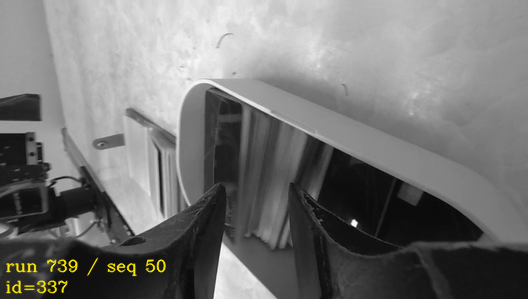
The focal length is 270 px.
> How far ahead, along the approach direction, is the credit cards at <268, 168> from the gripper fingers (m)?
0.007 metres
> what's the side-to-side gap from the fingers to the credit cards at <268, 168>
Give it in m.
Right: 0.006 metres
